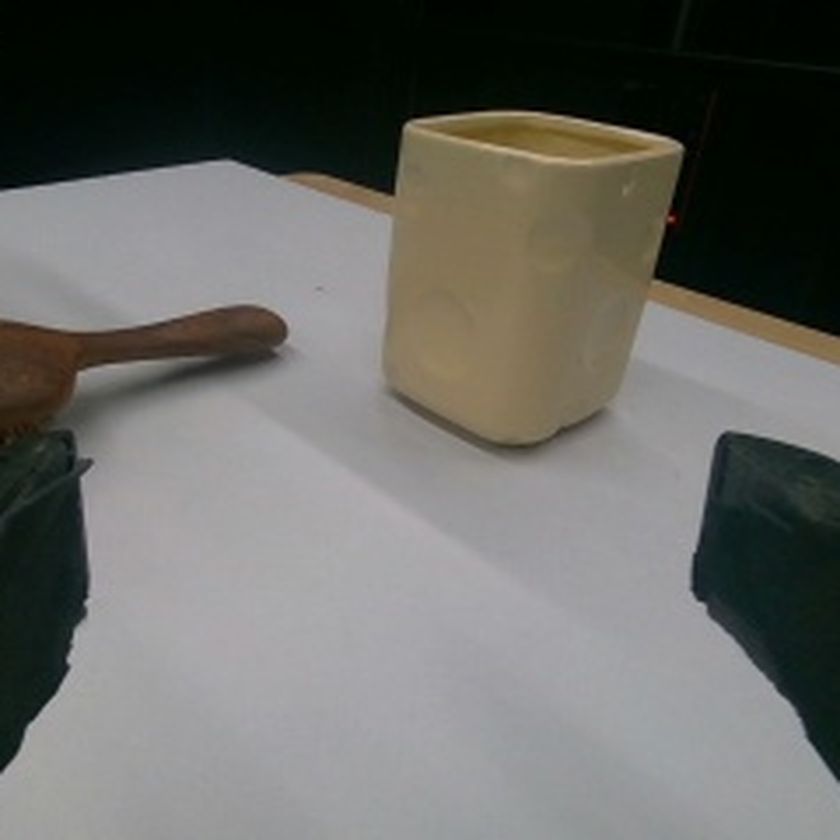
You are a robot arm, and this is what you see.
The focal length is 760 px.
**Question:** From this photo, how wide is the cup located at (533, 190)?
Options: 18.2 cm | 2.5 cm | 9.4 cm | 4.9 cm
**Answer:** 9.4 cm

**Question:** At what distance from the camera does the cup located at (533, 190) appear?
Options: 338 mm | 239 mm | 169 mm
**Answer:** 239 mm

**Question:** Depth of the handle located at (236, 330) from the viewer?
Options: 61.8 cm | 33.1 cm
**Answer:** 33.1 cm

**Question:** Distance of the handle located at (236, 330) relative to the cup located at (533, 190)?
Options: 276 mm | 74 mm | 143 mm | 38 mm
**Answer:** 143 mm

